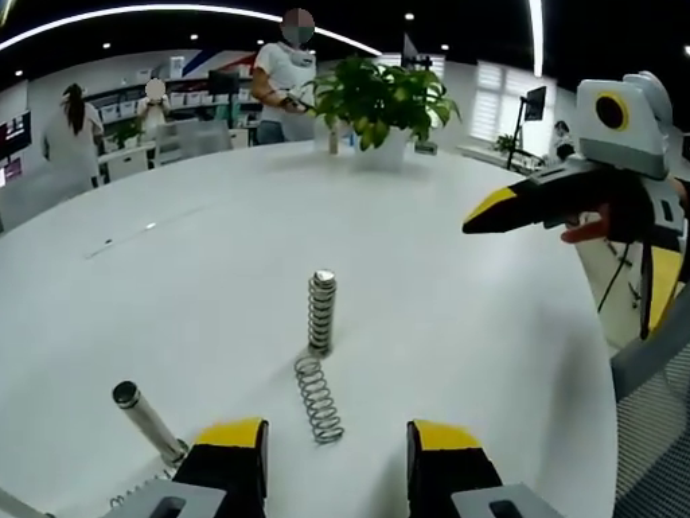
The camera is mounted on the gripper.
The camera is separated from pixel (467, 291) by 257 mm.
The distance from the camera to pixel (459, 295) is 249 mm.
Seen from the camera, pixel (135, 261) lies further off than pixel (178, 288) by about 36 mm.
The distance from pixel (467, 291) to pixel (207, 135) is 2518 mm.
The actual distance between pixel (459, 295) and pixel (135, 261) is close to 347 mm.
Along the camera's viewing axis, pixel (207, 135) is 2102 mm out.
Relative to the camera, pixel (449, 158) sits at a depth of 1373 mm.
